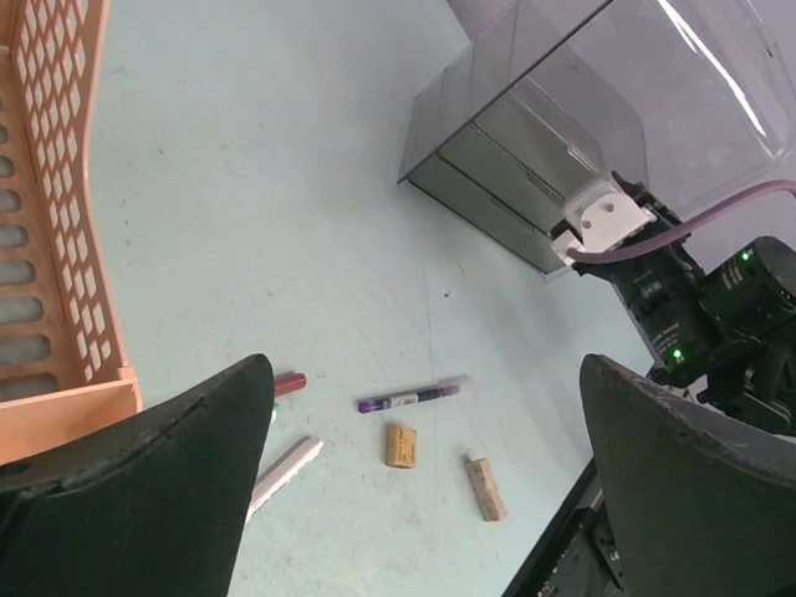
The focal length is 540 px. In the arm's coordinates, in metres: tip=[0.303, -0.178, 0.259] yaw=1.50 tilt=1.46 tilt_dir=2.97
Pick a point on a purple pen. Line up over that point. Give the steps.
Purple pen: at (454, 386)
Going straight down, the gripper lands at: (157, 499)
Error right in the image: about 0.244 m
Error up in the image: about 0.135 m
Image right, in the arm's axes = (cos(yaw), sin(yaw)) = (cos(1.50), sin(1.50)) = (0.071, 0.997)
Image up, in the arm's axes = (-sin(yaw), cos(yaw)) = (-0.997, 0.071)
Move = error right * image right + error up * image up = 0.244 * (0.071, 0.997) + 0.135 * (-0.997, 0.071) = (-0.117, 0.253) m
Goal = tip + move = (0.303, -0.178) + (-0.117, 0.253) = (0.186, 0.075) m
Length of the move = sqrt((-0.117)^2 + 0.253^2) = 0.279 m
Already lined up (within 0.02 m)? 0.279 >= 0.02, so no
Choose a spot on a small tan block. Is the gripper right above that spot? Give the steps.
Small tan block: at (398, 434)
Going straight down, the gripper lands at: (157, 499)
Error right in the image: about 0.170 m
Error up in the image: about 0.070 m
Image right, in the arm's axes = (cos(yaw), sin(yaw)) = (cos(1.50), sin(1.50)) = (0.071, 0.997)
Image up, in the arm's axes = (-sin(yaw), cos(yaw)) = (-0.997, 0.071)
Move = error right * image right + error up * image up = 0.170 * (0.071, 0.997) + 0.070 * (-0.997, 0.071) = (-0.058, 0.174) m
Goal = tip + move = (0.303, -0.178) + (-0.058, 0.174) = (0.245, -0.004) m
Length of the move = sqrt((-0.058)^2 + 0.174^2) = 0.183 m
Lined up (within 0.02 m)? 0.183 >= 0.02, so no
